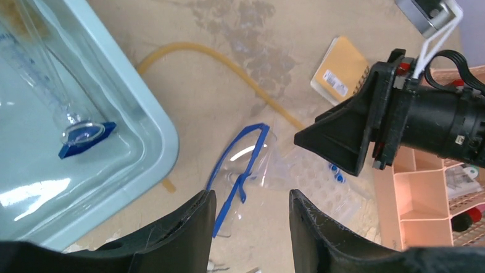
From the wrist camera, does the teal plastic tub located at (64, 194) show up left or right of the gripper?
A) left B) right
A
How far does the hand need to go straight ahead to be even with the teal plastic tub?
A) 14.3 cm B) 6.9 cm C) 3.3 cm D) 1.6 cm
B
